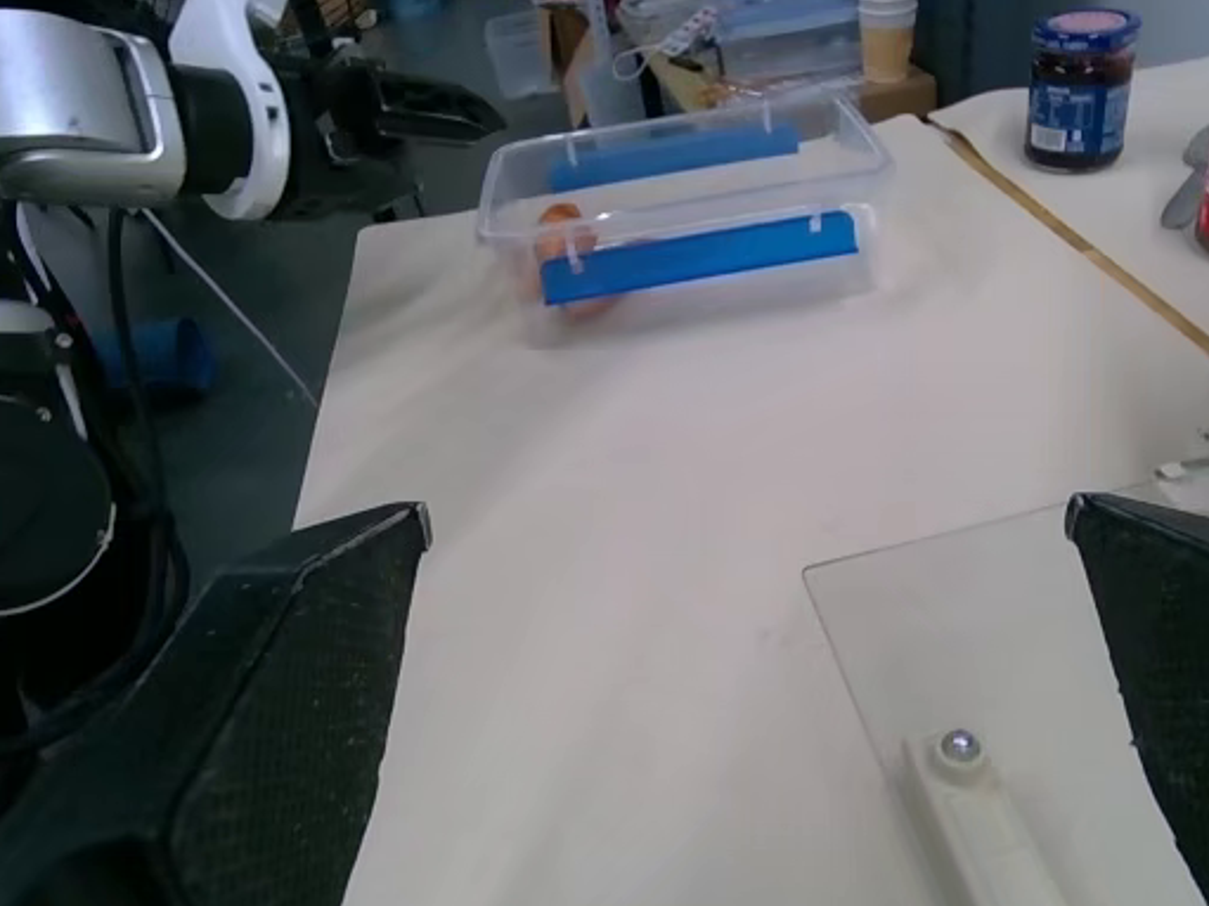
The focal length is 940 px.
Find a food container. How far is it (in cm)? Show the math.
Location: (760, 214)
Edges: (482, 242), (886, 175)
Size in pixels = √((886 - 482)² + (242 - 175)²) = 410 px
Real size ≈ 18.5 cm
Distance = focal length × real size / size in pixels = 940 × 18.5 / 410 = 42.4 cm
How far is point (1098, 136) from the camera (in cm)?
53.9
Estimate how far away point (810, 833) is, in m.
0.249
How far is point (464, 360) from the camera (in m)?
0.479
